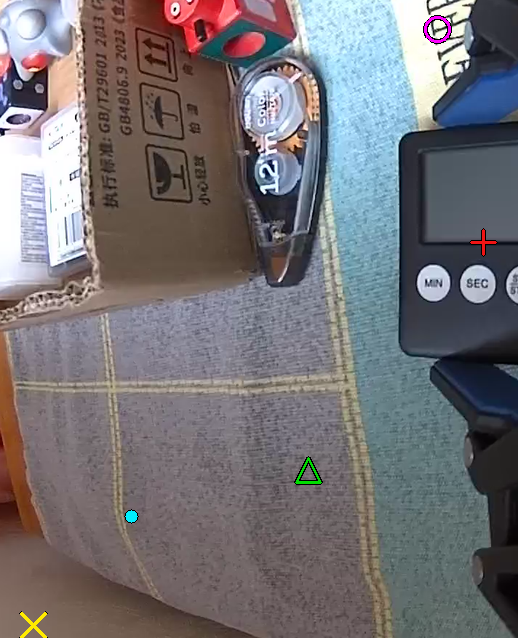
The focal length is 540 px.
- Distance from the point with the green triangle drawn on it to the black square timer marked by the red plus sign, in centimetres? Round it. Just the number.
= 12
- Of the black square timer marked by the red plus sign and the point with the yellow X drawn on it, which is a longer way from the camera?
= point with the yellow X drawn on it
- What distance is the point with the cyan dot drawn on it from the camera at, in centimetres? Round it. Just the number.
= 29
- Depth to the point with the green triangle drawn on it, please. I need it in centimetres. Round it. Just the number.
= 21
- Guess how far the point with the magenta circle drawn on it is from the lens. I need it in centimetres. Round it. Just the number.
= 16
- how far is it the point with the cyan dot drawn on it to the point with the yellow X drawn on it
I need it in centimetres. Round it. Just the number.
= 13
